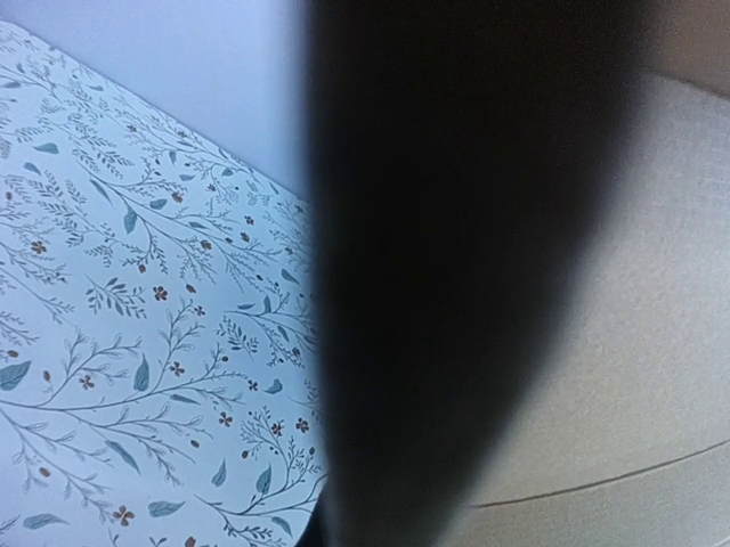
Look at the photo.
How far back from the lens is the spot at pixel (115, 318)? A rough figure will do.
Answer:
Roughly 11 in.
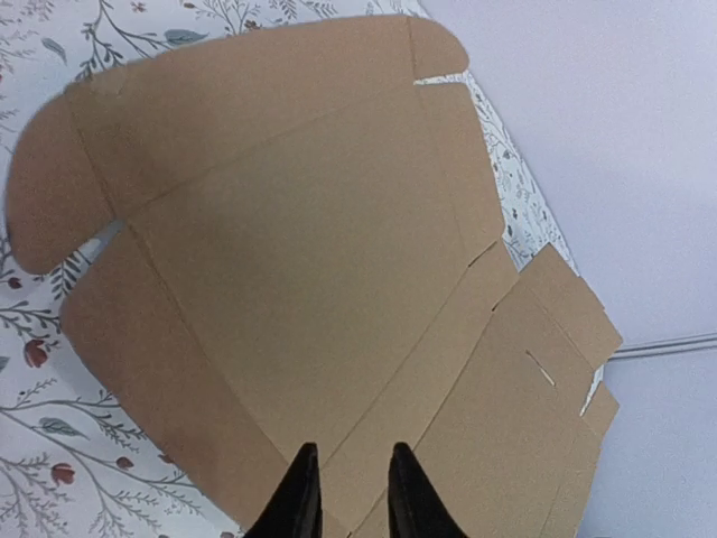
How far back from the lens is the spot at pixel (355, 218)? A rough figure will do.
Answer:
Roughly 10 in.
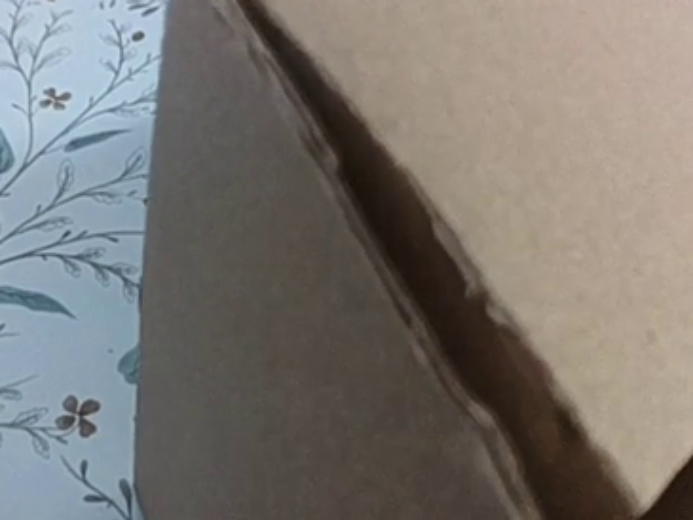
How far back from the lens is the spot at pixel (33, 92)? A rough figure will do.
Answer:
Roughly 10 in.
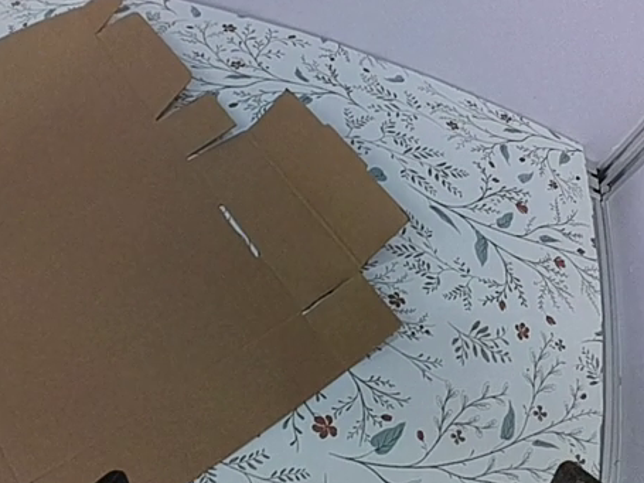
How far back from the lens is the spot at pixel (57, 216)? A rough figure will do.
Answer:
Roughly 15 in.
